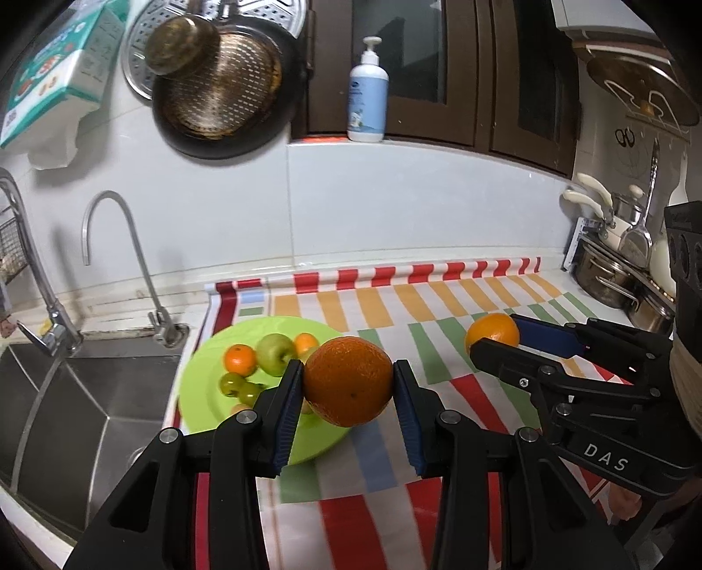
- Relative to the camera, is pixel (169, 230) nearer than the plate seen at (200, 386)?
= No.
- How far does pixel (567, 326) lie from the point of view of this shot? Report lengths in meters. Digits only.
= 0.124
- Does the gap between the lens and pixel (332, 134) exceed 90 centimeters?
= No.
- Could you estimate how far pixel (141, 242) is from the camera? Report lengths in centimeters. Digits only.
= 36.2
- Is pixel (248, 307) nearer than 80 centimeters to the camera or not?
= Yes.
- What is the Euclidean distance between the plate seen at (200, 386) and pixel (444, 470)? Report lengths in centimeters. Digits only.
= 29.4
